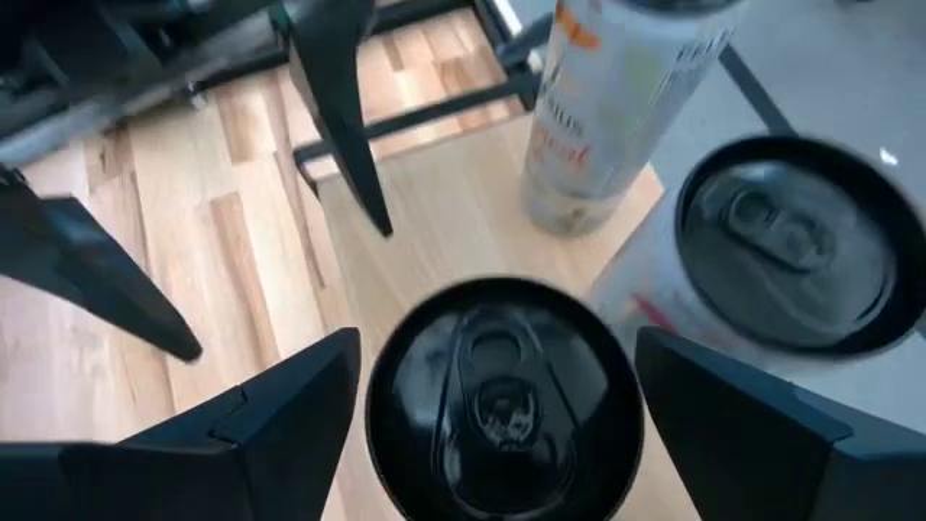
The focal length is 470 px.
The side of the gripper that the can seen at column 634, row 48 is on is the right.
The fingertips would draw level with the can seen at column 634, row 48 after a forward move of 55 millimetres.
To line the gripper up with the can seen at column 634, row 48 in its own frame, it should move 40 millimetres to the right and 66 millimetres up.
